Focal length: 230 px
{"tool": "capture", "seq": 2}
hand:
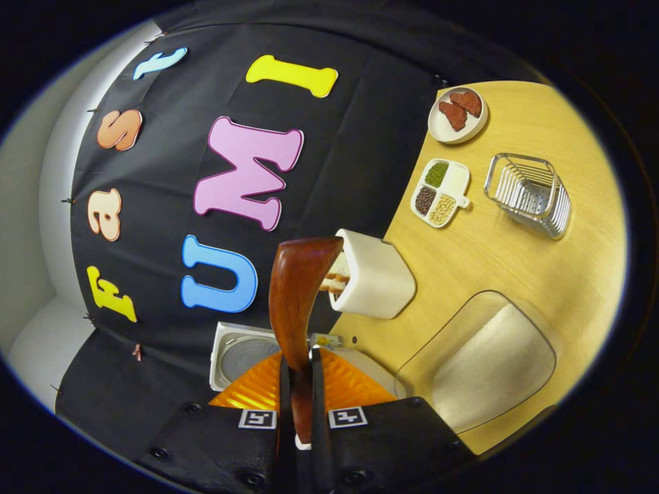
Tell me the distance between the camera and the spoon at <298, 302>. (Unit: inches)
3.7 in
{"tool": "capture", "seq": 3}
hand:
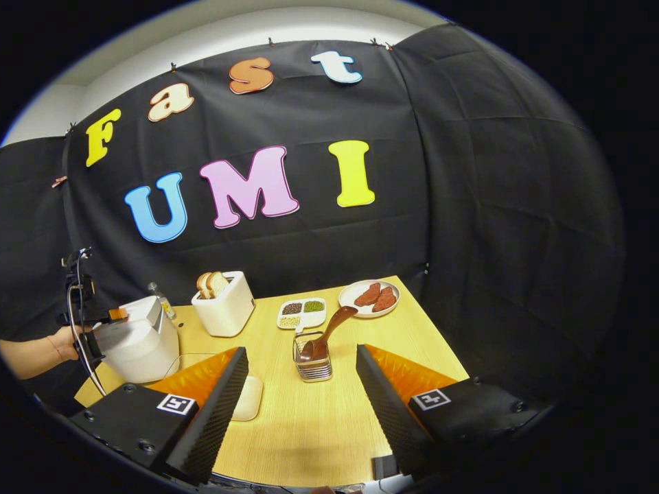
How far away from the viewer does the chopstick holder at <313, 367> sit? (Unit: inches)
15.7 in
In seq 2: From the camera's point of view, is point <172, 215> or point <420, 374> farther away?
point <172, 215>
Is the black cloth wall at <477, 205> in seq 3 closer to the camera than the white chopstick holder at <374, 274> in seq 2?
no
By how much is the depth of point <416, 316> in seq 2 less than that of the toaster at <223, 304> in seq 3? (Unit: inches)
5.5 in
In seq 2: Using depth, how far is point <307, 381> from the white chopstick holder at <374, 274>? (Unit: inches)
12.9 in
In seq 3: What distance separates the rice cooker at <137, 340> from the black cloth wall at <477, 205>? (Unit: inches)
47.9 in
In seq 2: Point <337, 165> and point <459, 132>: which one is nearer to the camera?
point <459, 132>
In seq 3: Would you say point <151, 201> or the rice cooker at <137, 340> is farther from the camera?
point <151, 201>
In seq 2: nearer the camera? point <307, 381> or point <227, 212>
point <307, 381>
